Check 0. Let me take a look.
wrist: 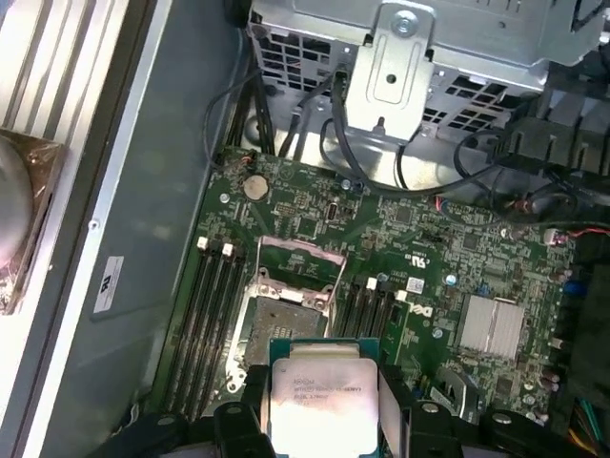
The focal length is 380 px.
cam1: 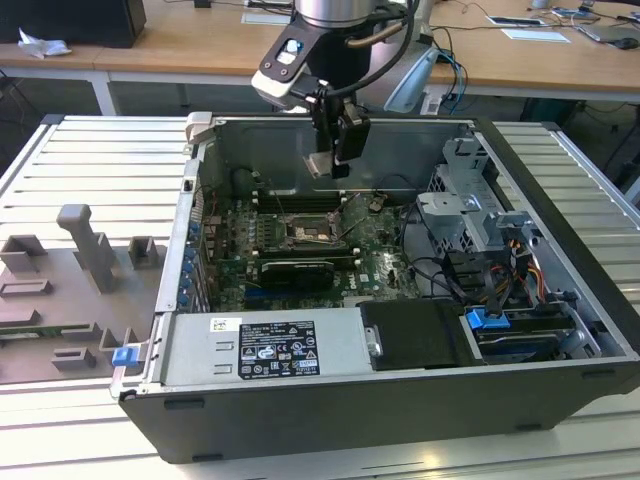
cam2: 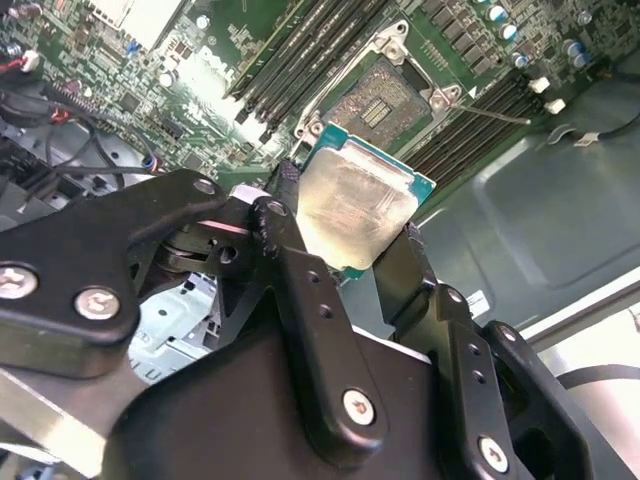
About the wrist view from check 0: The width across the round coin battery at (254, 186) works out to 2.2 centimeters.
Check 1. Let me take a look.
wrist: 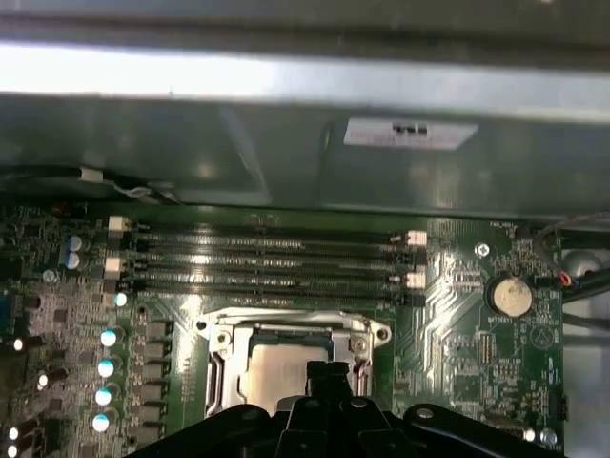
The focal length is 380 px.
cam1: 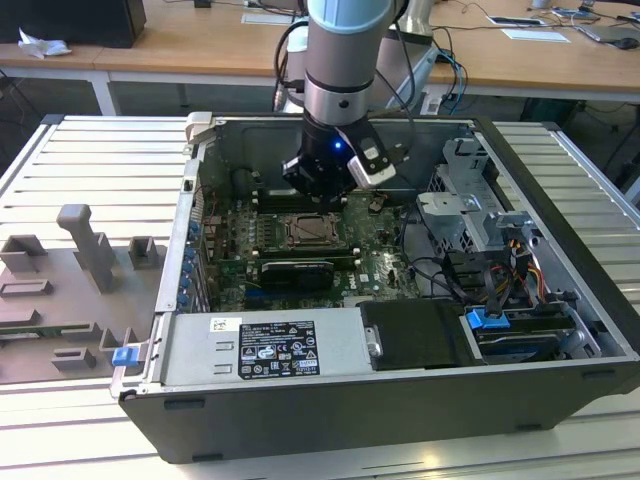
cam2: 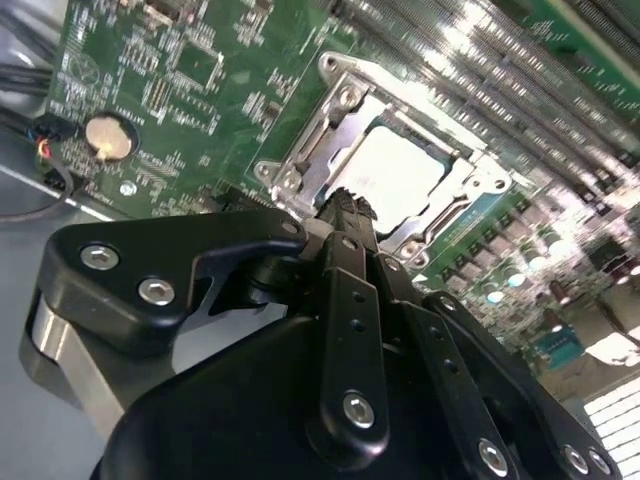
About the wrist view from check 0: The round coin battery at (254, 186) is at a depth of 30.8 centimeters.
